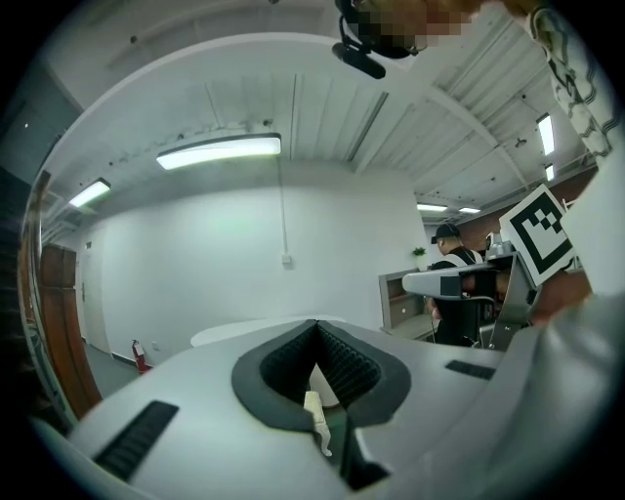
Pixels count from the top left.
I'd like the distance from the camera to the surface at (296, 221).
The surface at (296, 221) sits about 1.53 m away.
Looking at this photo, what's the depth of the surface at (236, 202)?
1.46 m or so.
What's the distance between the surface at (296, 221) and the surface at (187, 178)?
roughly 1.51 m
